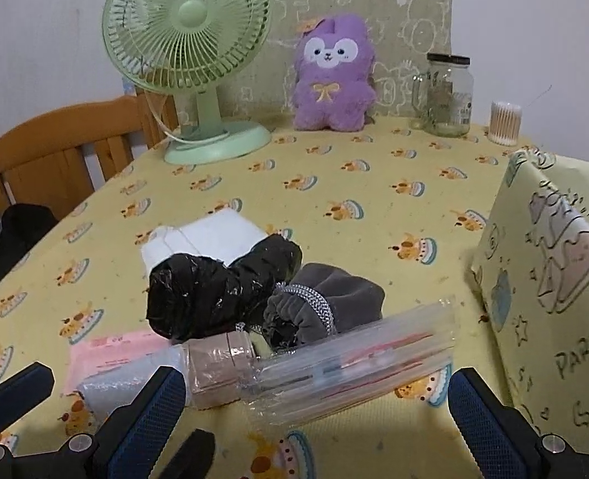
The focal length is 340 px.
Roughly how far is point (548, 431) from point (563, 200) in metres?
0.091

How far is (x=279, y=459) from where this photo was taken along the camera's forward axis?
0.128 meters

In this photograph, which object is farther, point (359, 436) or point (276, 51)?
point (276, 51)

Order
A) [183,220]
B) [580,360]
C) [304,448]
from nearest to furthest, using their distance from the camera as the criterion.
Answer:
1. [580,360]
2. [304,448]
3. [183,220]

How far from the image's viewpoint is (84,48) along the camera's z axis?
23.40 inches

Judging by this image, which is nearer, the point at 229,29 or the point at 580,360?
the point at 580,360

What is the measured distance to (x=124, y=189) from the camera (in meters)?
0.423

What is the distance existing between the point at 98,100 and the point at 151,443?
32.21 inches

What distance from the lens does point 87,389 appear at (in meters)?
0.133

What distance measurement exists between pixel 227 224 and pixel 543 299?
21.1cm

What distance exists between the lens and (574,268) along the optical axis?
0.293 ft

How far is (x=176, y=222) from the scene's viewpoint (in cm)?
32.4

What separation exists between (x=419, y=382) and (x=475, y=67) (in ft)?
2.031

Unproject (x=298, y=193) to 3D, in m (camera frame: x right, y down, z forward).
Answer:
(0.003, -0.046, 0.348)

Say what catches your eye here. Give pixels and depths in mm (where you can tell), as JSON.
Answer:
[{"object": "crumpled black plastic bag", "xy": [219, 288], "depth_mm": 168}, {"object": "glass jar", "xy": [446, 94]}, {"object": "paper-covered box", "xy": [574, 294], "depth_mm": 88}, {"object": "purple plush toy", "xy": [332, 71], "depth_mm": 500}, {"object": "green desk fan", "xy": [190, 43], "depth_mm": 347}, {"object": "clear plastic sleeve", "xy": [363, 360]}]

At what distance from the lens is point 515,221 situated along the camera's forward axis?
0.142 meters

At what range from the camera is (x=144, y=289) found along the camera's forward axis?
241 millimetres

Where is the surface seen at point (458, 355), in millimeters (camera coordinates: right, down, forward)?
(90, 62, 165)
